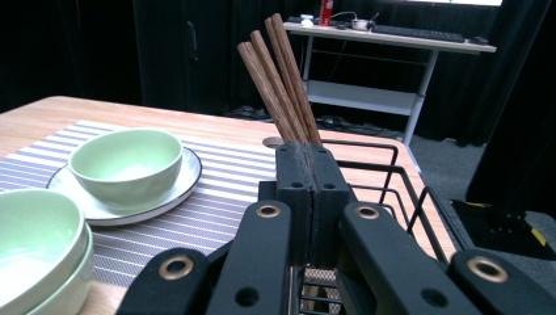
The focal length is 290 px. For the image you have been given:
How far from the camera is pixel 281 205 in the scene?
76mm

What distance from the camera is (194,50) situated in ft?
5.104

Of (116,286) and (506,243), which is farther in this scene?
(506,243)

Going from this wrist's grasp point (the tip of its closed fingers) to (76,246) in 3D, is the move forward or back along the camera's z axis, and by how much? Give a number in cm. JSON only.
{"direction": "forward", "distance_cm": 9.0}

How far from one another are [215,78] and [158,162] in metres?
1.715

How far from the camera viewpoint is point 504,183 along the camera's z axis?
121.7cm

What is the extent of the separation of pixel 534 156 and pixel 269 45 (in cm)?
164.1

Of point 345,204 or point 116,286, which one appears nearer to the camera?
point 345,204

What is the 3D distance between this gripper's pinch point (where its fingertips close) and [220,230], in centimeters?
24.9

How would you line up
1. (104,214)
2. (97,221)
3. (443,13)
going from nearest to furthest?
1. (97,221)
2. (104,214)
3. (443,13)

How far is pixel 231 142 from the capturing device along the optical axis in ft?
1.729

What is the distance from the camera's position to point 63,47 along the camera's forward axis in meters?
1.291

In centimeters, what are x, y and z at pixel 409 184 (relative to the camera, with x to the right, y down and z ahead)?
(10.2, 2.0, 21.8)

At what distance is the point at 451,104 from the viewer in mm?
1986

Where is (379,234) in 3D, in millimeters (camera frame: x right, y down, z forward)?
(24, 17, 65)

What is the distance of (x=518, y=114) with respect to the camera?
3.592ft

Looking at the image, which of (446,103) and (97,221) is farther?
(446,103)

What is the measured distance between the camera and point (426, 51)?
182.7 cm

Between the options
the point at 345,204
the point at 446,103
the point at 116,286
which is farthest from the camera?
the point at 446,103

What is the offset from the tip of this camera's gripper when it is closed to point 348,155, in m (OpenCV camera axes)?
(0.120, -0.013, 0.403)

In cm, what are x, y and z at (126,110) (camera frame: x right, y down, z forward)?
(-32.9, -10.4, 62.2)

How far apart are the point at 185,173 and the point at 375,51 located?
1.862 metres

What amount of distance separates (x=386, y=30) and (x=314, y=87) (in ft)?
1.956

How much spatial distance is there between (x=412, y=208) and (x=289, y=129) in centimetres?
27.9

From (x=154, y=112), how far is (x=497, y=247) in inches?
55.25

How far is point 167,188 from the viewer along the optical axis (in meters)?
0.335

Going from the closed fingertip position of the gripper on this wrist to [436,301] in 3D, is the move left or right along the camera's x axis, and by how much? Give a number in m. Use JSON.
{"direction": "right", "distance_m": 0.019}
